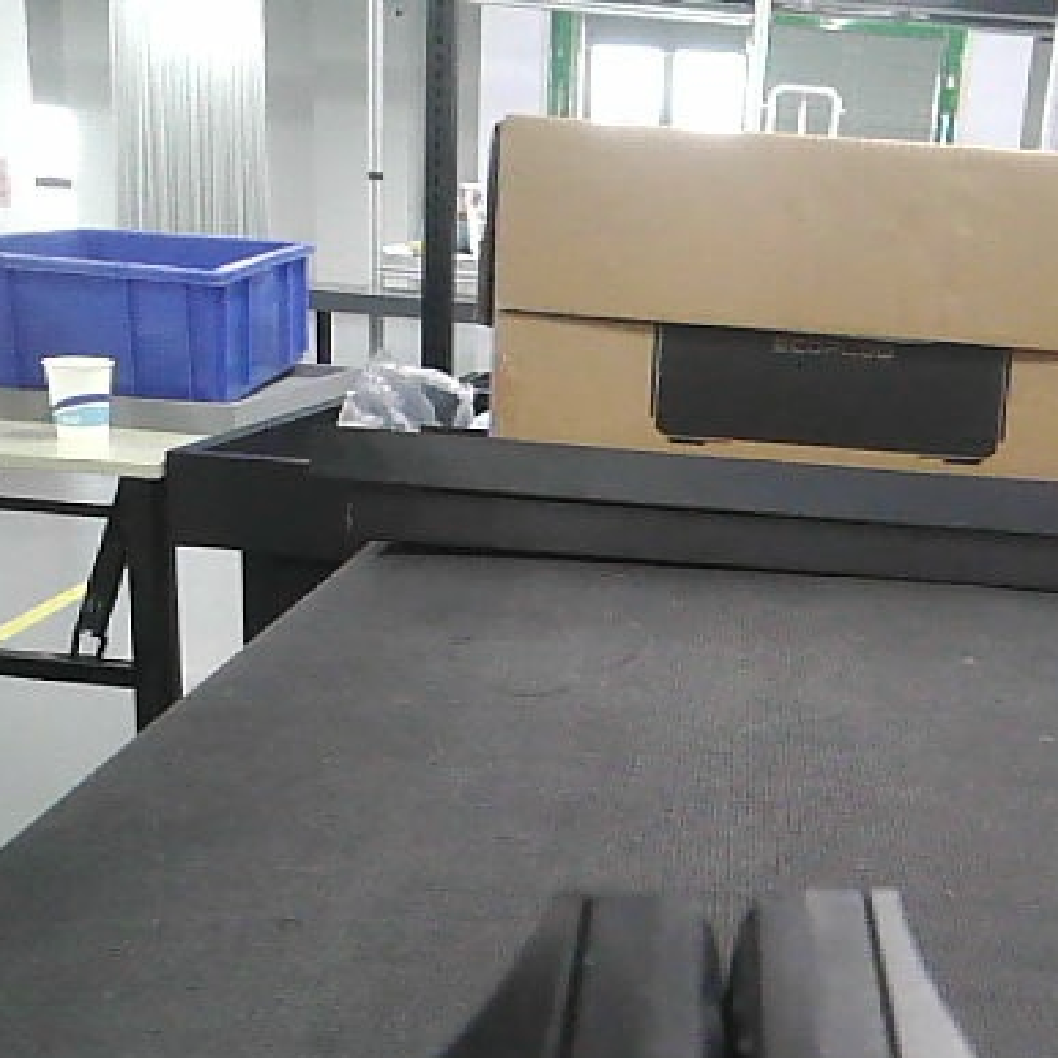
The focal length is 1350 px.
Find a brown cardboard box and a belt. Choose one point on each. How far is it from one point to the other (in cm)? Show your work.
Brown cardboard box: pixel (832, 304), depth ≈ 89.0 cm
Belt: pixel (952, 739), depth ≈ 64.7 cm
Gap across the image ≈ 26.3 cm
Depth gap = 89.0 - 64.7 = 24.3 cm
Total distance = √(gap across the image² + depth gap²) = √(26.3² + 24.3²) = 35.8 cm
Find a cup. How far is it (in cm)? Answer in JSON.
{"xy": [77, 392], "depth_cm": 127.7}
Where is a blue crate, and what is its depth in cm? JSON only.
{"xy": [129, 310], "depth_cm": 131.9}
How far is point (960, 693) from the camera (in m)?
0.710
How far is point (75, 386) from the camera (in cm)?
127.5
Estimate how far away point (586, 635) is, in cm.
77.2
